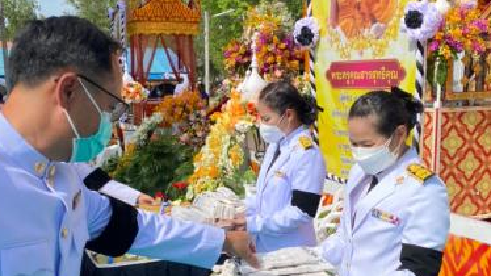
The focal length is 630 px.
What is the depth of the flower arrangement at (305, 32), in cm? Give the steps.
Edges: (308, 16), (308, 48)
Physical size: about 29.1 cm
Size in the image = 48 - 16 = 32 px
Distance from the camera = focal length * physical size / size in the image = 630 * 29.1 / 32 = 572.9 cm
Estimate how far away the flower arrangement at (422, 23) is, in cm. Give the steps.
Edges: (401, 21), (442, 21)
Physical size: about 29.0 cm
Size in the image = 442 - 401 = 41 px
Distance from the camera = focal length * physical size / size in the image = 630 * 29.0 / 41 = 445.6 cm
